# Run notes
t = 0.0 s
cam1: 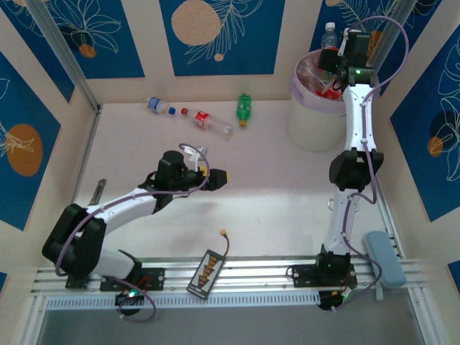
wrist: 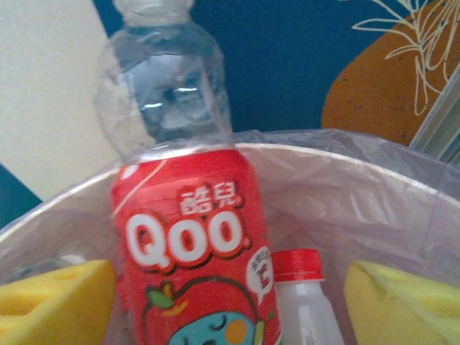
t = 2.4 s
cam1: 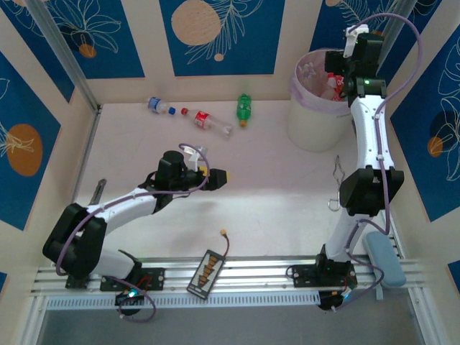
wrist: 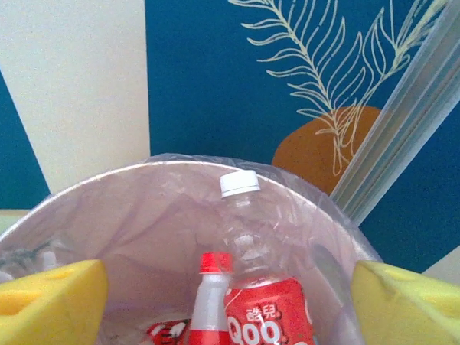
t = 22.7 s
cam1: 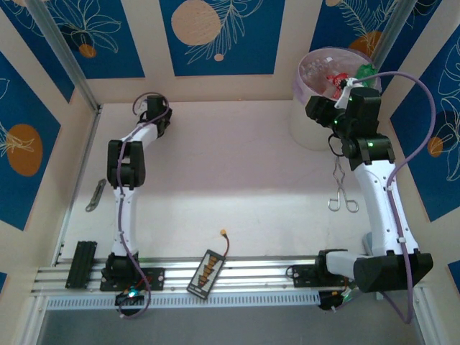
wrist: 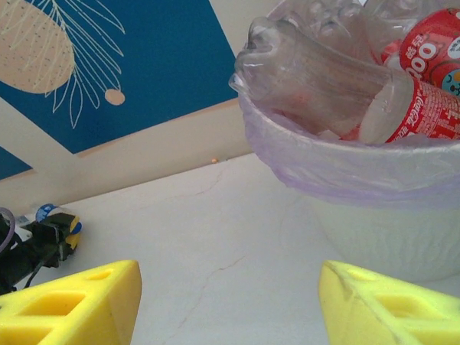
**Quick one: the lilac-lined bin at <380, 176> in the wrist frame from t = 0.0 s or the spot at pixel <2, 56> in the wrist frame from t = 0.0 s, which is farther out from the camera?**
The spot at pixel <2, 56> in the wrist frame from t = 0.0 s

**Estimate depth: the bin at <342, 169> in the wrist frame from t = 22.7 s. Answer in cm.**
~18.4 cm

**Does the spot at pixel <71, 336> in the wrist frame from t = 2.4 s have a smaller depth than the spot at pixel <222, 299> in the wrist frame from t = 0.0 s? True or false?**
True

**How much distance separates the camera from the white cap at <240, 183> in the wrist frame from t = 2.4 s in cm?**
~25.3 cm

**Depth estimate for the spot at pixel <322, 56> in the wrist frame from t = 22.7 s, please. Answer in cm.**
~20.3 cm

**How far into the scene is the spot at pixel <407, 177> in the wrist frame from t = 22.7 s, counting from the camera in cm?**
~16.8 cm

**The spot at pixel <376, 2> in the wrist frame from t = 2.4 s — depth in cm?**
~24.8 cm

